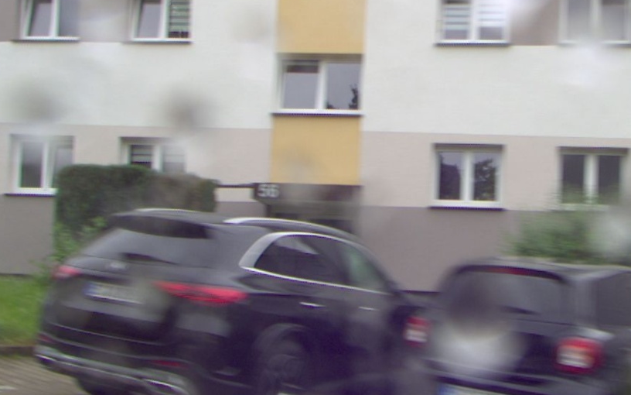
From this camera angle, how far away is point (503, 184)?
42.9 ft

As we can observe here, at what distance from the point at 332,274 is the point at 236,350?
1553 mm

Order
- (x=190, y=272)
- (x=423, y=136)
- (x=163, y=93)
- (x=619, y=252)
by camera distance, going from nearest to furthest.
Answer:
(x=190, y=272) < (x=619, y=252) < (x=423, y=136) < (x=163, y=93)

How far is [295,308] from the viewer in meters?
5.75

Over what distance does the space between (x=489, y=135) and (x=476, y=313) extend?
8360 millimetres

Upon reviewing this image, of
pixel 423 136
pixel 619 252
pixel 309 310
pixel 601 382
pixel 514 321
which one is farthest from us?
pixel 423 136

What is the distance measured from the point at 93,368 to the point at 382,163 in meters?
8.63

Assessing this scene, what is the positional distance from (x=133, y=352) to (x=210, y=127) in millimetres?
9122

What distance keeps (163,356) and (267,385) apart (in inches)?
29.7

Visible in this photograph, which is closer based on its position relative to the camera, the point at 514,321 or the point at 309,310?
the point at 514,321

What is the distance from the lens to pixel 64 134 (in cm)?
1471

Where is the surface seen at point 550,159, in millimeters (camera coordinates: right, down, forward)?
(4016, -630, 12807)

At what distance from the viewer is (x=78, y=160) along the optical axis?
47.7 ft

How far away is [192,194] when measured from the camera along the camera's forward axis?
11.9 m

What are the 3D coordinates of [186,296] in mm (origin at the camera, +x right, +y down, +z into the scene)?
(-886, 668, 5401)

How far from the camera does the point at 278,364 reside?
5590 mm

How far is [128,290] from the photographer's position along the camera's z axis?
5.49 m

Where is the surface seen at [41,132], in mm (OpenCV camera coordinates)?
(-4966, -1090, 14789)

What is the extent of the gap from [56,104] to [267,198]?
4.63m

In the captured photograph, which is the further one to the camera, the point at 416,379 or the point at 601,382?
the point at 416,379

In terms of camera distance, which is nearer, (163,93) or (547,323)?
(547,323)

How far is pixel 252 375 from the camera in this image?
531cm

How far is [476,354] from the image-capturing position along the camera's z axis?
199 inches
